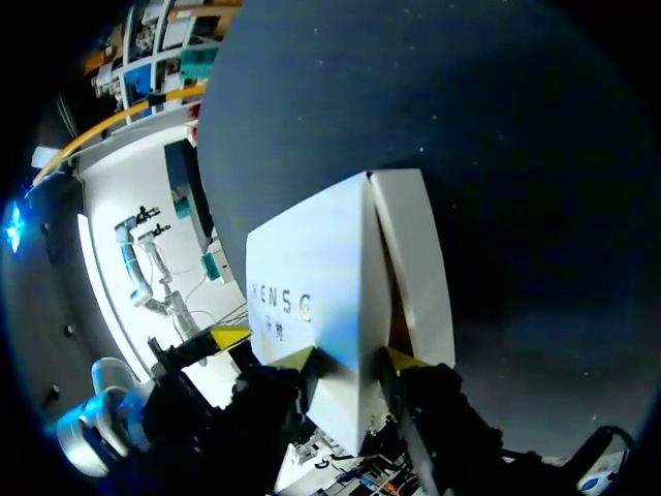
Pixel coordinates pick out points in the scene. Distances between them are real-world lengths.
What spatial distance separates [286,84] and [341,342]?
0.705 ft

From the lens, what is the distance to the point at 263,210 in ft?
0.905

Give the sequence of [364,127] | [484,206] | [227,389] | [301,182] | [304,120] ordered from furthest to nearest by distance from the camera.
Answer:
[227,389]
[301,182]
[304,120]
[364,127]
[484,206]

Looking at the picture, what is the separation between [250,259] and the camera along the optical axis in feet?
0.747

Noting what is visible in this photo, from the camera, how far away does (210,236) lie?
1.094 metres

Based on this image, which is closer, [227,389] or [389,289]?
[389,289]

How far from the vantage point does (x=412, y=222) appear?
0.098 m

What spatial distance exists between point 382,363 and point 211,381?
11.700 ft

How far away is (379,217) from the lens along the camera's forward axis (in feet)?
0.306

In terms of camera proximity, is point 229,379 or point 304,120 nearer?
point 304,120

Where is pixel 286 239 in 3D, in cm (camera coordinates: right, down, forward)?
(-4.0, -1.8, 14.5)

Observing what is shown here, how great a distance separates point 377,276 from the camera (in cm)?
9.6

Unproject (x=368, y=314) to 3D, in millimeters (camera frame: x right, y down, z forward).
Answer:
(10, 22, 93)

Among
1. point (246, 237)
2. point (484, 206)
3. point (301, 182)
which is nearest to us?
point (484, 206)

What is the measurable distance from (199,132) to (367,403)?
0.756 m

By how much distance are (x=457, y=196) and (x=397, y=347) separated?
0.084 m

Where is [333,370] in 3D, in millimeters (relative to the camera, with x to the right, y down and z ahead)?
(-6, 55, 104)

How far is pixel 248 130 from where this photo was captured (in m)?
0.225

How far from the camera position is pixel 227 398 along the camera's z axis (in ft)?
8.502

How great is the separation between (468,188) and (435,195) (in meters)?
0.020

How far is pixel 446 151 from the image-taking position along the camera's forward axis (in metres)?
0.089

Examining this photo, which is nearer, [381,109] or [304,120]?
[381,109]

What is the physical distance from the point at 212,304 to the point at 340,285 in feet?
10.124
